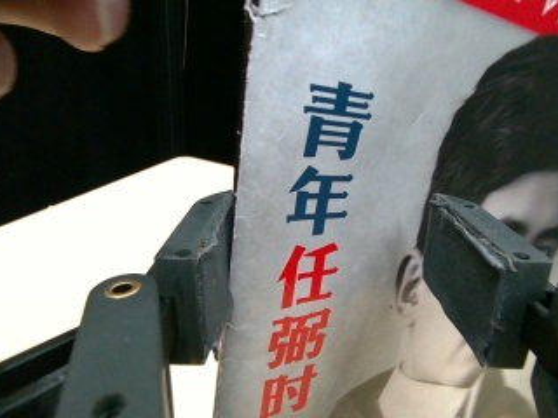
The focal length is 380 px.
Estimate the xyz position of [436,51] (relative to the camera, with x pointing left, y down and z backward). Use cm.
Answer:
(-4.9, -4.9, -11.4)

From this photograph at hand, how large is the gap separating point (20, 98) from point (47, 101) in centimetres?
7.9

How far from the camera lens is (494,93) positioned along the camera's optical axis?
5.04 inches

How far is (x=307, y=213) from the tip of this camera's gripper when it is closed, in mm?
10

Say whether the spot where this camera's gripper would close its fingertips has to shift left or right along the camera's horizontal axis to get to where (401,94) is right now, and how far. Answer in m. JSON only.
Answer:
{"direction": "right", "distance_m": 0.023}

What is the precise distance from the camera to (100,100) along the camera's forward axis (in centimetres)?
137.3

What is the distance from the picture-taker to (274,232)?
11.4 centimetres

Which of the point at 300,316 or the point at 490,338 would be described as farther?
the point at 300,316

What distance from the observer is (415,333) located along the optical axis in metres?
0.157

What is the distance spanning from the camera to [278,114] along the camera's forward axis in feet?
0.336

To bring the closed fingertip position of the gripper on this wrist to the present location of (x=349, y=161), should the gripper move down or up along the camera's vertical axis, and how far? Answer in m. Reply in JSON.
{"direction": "up", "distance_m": 0.021}

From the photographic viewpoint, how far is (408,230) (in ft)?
0.448

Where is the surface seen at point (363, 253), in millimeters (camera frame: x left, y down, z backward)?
(-30, 16, -131)

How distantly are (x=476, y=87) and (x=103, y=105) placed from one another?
1.480 m

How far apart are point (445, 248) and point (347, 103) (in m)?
0.049

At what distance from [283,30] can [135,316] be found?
0.245 feet

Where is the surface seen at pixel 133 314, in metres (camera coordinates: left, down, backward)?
(0.024, 0.017, -0.063)

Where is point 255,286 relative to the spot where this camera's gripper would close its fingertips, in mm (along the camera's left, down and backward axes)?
(23, 17, -6)

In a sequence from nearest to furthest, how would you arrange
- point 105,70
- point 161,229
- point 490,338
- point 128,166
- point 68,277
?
1. point 490,338
2. point 68,277
3. point 161,229
4. point 105,70
5. point 128,166

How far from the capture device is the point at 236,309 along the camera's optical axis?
115 mm

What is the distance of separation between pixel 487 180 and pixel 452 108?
34mm

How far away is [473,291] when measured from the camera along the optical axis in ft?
0.262

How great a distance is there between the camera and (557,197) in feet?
0.507

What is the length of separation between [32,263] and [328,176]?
0.404 m

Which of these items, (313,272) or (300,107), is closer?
(300,107)

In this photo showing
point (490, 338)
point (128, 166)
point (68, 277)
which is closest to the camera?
point (490, 338)

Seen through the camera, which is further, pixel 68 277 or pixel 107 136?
pixel 107 136
